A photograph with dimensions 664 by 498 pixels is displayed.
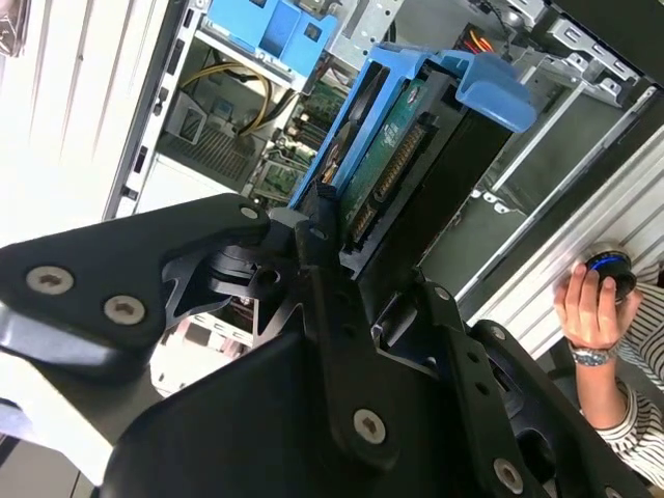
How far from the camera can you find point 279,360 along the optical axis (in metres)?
0.077

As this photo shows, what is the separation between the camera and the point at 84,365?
0.205 ft

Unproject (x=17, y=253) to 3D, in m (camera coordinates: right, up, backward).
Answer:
(-0.051, -0.001, -0.067)

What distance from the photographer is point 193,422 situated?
5.9 centimetres

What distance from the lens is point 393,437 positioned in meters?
0.064

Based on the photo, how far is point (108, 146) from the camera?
0.517m

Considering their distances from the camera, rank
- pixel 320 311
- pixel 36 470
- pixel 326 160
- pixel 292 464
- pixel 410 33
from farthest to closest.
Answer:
pixel 36 470
pixel 410 33
pixel 326 160
pixel 320 311
pixel 292 464

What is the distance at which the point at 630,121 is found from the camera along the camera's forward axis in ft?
1.035

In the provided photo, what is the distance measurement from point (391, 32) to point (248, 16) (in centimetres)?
11.6

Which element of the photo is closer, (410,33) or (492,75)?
(492,75)

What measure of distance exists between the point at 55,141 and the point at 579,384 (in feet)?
2.926

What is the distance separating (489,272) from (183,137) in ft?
0.996

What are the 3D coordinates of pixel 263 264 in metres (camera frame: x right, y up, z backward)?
(-0.018, -0.004, -0.108)

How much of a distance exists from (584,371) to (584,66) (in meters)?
0.550

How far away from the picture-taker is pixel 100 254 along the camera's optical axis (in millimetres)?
75

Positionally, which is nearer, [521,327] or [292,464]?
[292,464]

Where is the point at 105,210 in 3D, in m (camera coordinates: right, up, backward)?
(-0.200, 0.033, -0.364)

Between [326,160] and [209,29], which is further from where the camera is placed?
[209,29]

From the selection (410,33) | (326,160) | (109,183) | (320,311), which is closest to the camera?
(320,311)

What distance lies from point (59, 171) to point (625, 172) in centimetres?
72.9

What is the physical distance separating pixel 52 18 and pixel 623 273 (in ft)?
2.452

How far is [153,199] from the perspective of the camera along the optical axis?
378 millimetres

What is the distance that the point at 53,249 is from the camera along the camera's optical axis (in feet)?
0.233
